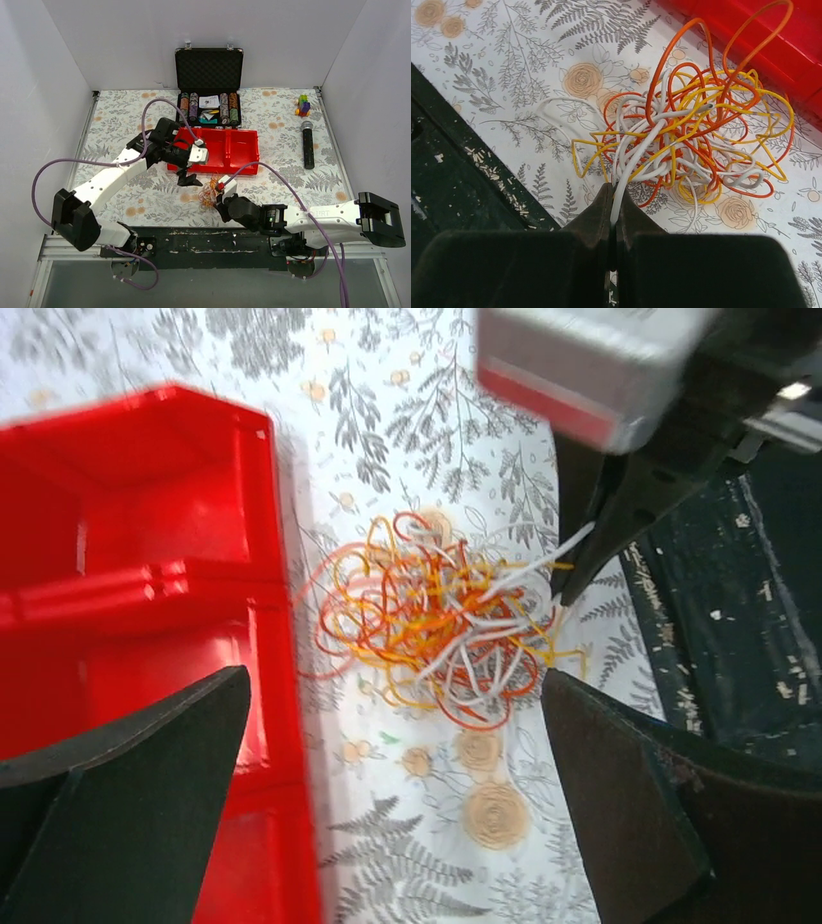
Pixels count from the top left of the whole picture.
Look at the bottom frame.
From the camera's point of view, which is nearer: the red tray at (x=129, y=488) or point (x=757, y=831)? Answer: Point (x=757, y=831).
Estimate how far from the lens point (x=94, y=479) is. Answer: About 364 millimetres.
Looking at this photo, is point (x=614, y=457) or point (x=83, y=768) farther from where the picture was taken? Answer: Point (x=614, y=457).
Can you estimate how far point (x=757, y=831) is from the red tray at (x=129, y=488)? Answer: About 422 millimetres.
Work out how far point (x=715, y=728) is from the camera's viewpoint. Answer: About 304 millimetres.
Say the depth of point (x=767, y=586). Answer: About 310 millimetres.
Let me know the depth of point (x=445, y=621). Answer: About 316 millimetres.
Between point (x=94, y=479) and point (x=445, y=621), what's the distance? Answer: About 276 millimetres.
